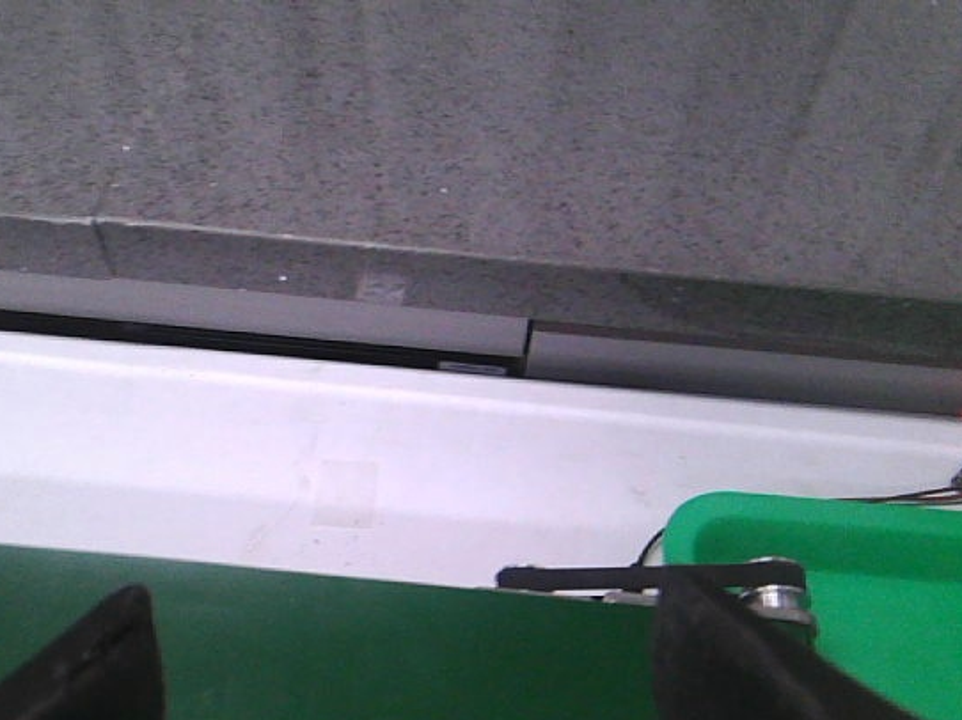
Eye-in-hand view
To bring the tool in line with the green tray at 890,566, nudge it right.
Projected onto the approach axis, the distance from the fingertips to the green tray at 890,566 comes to 10.3 inches.
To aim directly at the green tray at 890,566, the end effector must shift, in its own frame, down.
